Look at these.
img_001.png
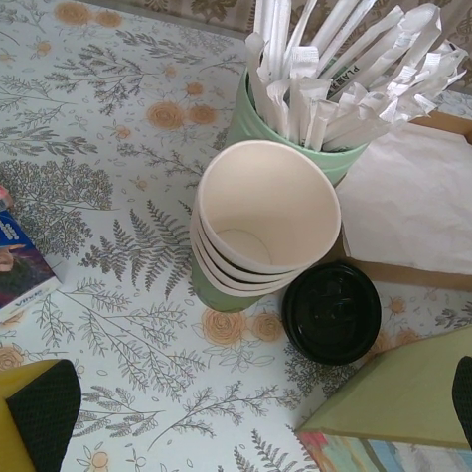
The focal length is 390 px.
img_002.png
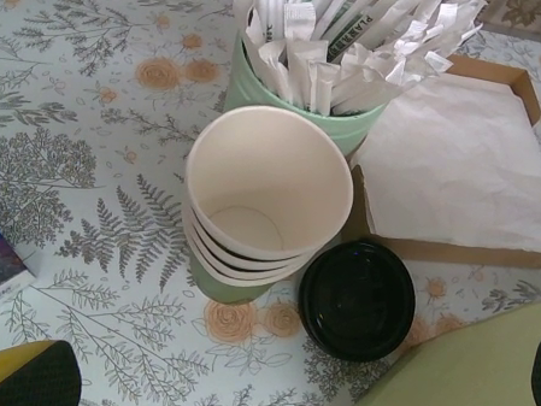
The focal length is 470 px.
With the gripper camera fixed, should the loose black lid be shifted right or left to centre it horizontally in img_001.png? left
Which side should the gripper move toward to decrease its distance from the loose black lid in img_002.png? right
